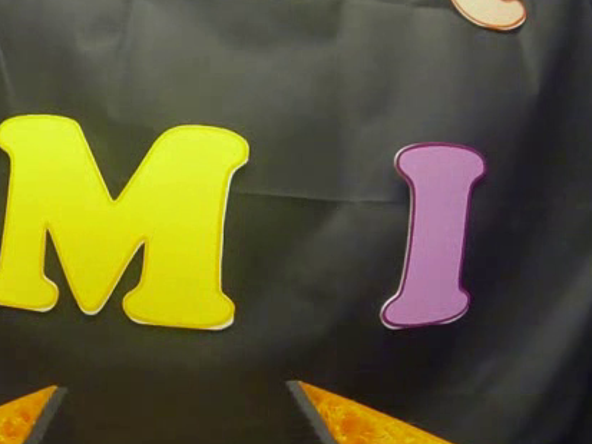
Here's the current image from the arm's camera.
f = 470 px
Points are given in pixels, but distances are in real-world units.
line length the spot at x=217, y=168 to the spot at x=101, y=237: 18.7 centimeters
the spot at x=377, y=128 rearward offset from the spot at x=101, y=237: 10.7 centimeters
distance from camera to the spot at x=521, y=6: 78.4 centimeters
